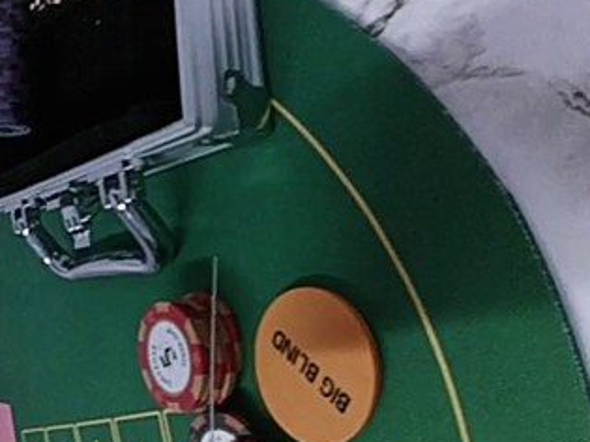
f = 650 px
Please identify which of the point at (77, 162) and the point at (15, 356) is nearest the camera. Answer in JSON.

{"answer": "point at (77, 162)"}

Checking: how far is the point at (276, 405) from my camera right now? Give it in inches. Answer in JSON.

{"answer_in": 7.8}

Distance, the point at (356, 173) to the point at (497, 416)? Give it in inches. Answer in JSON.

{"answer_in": 3.0}

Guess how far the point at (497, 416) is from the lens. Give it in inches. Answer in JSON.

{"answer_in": 5.9}

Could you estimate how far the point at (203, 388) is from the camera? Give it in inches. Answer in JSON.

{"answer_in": 8.2}

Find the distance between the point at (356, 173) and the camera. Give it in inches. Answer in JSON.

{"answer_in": 7.1}

